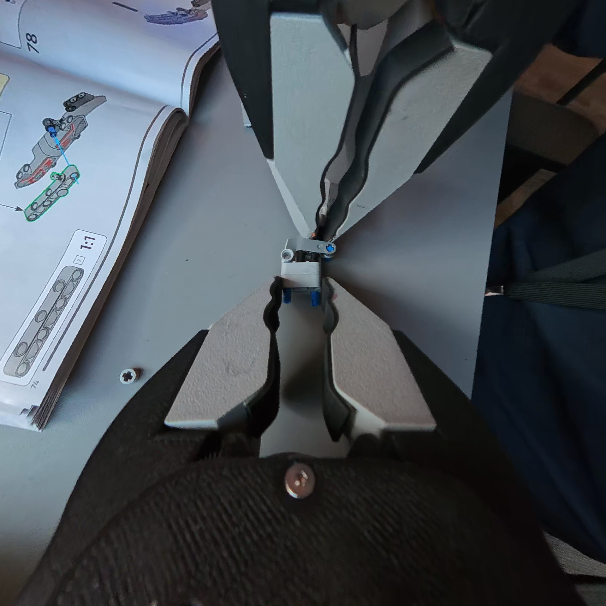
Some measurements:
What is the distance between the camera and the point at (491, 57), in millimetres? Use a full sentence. The depth of the point at (491, 57) is 72 mm.
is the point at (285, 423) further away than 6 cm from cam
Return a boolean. true
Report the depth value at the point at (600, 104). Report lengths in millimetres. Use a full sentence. From where the picture was taken, the point at (600, 104) is about 1463 mm away.
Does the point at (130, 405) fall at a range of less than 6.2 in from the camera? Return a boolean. true
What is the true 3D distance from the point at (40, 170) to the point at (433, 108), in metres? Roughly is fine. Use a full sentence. A string stretched from the point at (40, 170) to the point at (433, 108) would measure 0.19 m.
